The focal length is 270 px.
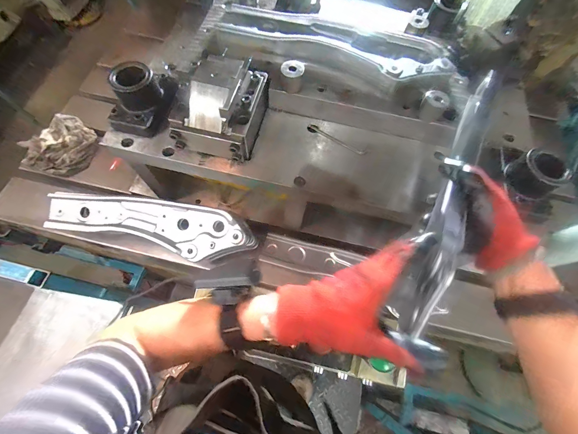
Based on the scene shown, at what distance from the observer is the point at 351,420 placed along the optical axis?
115.1 centimetres

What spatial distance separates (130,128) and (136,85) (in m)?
0.076

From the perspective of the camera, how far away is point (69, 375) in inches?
9.03

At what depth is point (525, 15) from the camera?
71.1cm

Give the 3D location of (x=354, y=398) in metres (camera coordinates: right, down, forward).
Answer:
(0.289, 0.805, 1.181)

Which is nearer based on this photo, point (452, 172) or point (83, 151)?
point (452, 172)

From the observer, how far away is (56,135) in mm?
698

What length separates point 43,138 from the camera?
66.4cm

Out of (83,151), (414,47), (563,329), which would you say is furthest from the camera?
(83,151)

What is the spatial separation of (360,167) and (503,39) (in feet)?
1.209

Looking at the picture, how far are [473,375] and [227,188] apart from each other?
166.9 centimetres

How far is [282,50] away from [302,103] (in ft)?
0.355

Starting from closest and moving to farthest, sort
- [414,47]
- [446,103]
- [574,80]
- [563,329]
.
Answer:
[563,329] < [446,103] < [414,47] < [574,80]

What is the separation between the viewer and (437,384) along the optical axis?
1.580 m

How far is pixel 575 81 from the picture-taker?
159.5cm

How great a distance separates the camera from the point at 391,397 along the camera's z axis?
1.393 m

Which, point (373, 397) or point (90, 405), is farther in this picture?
point (373, 397)

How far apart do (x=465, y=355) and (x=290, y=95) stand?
5.783 ft

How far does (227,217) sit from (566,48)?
1101mm

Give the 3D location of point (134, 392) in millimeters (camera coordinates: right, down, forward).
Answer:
(-138, 156, 238)

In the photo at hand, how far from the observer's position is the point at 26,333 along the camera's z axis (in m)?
0.915

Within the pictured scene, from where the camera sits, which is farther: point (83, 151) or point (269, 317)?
point (83, 151)

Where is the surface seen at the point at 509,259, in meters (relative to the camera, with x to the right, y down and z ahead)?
(0.240, 0.046, 0.290)
